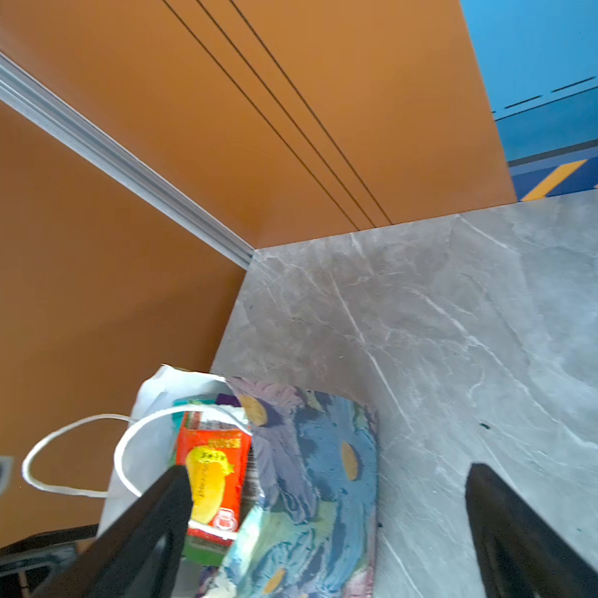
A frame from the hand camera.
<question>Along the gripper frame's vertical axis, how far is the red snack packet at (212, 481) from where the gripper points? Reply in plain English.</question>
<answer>In the end effector's frame, the vertical correction needed to align with the red snack packet at (212, 481) is 187 millimeters down.</answer>
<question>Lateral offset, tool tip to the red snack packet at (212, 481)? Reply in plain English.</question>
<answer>The left/right gap between the gripper fingers and the red snack packet at (212, 481) measures 105 millimeters left.</answer>
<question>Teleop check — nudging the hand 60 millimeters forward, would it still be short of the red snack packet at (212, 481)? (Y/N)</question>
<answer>Y.</answer>
